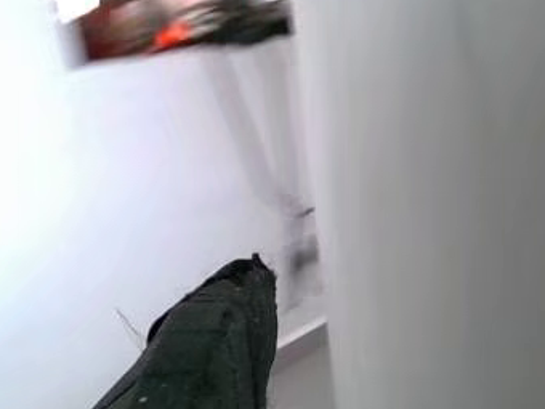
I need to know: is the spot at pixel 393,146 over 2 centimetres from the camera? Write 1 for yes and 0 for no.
1
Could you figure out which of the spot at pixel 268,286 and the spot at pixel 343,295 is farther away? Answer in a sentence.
The spot at pixel 268,286 is further.
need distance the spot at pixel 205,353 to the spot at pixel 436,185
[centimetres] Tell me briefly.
Roughly 3.5 centimetres.
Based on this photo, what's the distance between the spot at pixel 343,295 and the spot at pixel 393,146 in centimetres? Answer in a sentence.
It's about 1.7 centimetres.
